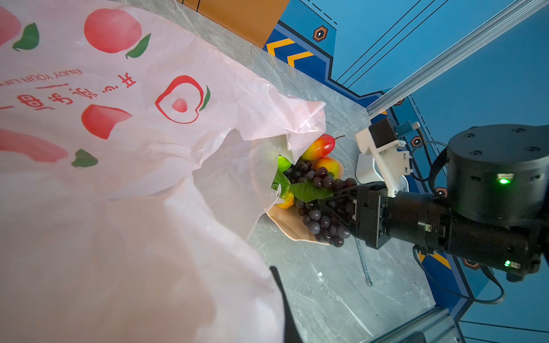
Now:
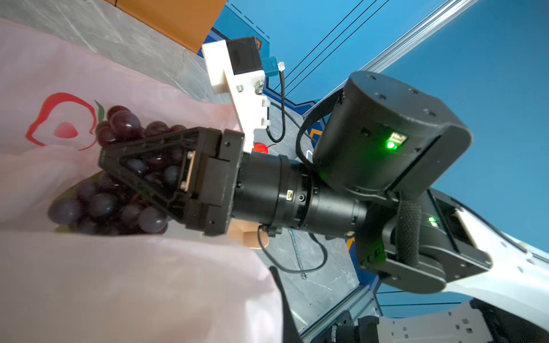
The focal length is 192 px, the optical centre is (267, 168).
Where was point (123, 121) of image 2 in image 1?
moved
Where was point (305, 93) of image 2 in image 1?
[368, 85]
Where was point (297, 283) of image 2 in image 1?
[362, 289]
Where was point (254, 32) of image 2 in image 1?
[321, 19]
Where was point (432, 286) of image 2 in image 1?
moved
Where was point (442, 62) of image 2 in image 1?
out of view
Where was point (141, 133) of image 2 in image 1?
moved
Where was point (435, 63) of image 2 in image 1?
out of view
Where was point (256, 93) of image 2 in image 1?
moved
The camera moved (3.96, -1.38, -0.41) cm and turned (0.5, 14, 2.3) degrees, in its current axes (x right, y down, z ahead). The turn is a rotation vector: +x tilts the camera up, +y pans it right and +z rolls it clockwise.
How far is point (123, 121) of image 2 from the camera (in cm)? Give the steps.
Same point in image 1: it moved, so can't triangulate
Depth by eye ≈ 14.2 cm
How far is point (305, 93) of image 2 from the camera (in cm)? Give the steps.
Same point in image 1: (368, 85)
Lens distortion: small, but non-square pixels can throw off triangulation
Depth by eye ≈ 87.5 cm
